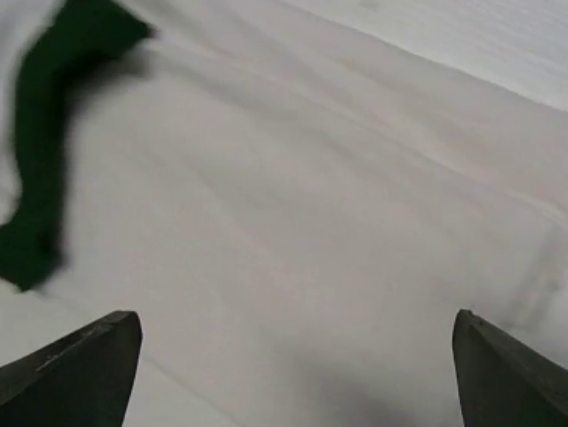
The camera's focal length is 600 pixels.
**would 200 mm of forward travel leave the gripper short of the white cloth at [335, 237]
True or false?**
False

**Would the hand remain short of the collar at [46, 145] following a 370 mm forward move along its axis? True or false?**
False

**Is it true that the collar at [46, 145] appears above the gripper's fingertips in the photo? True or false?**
True

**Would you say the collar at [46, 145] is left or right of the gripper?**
Left

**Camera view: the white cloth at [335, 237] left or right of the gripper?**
Right

